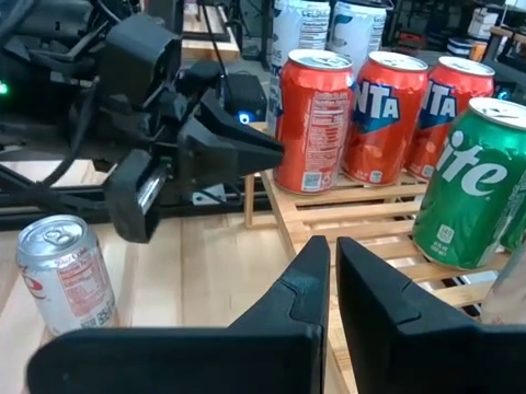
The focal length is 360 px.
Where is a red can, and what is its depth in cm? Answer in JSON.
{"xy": [316, 74], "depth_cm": 27.6}
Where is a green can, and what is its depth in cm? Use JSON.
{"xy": [496, 143], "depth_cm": 22.0}
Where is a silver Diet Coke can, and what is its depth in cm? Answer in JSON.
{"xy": [60, 258], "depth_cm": 30.9}
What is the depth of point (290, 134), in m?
0.303
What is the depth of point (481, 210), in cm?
24.1
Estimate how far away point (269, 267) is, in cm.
48.3
